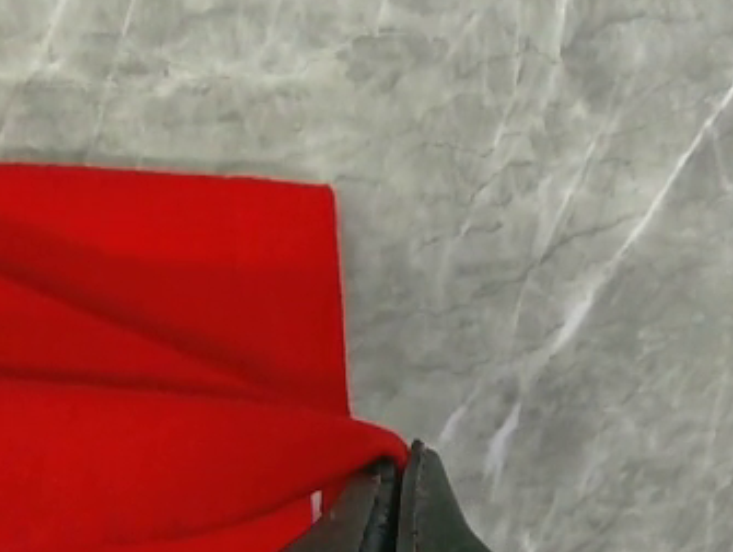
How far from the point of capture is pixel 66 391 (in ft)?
0.607

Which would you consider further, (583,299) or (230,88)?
(583,299)

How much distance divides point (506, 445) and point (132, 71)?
0.131 m

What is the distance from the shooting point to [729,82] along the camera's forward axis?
249 mm

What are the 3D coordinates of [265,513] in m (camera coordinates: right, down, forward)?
(-0.023, 0.055, 0.196)

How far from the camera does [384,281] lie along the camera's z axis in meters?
0.218

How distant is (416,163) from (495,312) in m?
0.044

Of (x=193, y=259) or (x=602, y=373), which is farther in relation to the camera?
(x=602, y=373)

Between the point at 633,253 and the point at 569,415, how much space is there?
0.162ft

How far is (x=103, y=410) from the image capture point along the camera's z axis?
18.6 centimetres

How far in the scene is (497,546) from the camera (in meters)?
0.230

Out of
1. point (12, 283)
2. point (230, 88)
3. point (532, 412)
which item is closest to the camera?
point (12, 283)

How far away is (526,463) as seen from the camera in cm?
23.2

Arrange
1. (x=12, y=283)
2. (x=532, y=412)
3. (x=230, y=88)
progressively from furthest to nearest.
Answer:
1. (x=532, y=412)
2. (x=230, y=88)
3. (x=12, y=283)

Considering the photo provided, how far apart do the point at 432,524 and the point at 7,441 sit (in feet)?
0.373

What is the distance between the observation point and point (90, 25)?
19.6cm

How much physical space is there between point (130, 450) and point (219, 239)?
1.96 inches

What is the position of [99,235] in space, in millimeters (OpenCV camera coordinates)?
(-56, -8, 188)

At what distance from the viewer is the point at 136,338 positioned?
0.191 metres

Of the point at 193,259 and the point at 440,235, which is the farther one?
the point at 440,235

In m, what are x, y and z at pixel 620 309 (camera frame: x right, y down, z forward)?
(0.072, 0.010, 0.240)

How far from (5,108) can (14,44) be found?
1.3 cm

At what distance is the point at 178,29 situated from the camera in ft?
0.660
